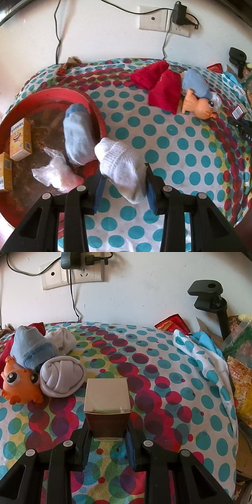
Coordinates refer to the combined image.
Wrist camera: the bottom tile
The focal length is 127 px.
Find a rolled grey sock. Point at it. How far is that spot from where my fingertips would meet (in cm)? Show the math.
Where the fingertips would meet: at (108, 422), depth ≈ 12.9 cm
Rolled grey sock: at (62, 377), depth ≈ 12.9 cm
Ahead = object depth - fingertip depth = 12.9 - 12.9 = 0.0 cm
Right of the fingertips ≈ -4.9 cm
Down from the fingertips ≈ -4.8 cm
Distance = √(ahead² + right² + down²) = √(0.0² + (-4.9)² + (-4.8)²) = 6.9 cm
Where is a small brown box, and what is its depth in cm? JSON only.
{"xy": [107, 408], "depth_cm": 7.4}
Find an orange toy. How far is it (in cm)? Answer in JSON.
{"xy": [19, 385], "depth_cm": 11.7}
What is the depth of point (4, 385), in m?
0.112
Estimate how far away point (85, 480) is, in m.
0.092
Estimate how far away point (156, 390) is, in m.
0.156
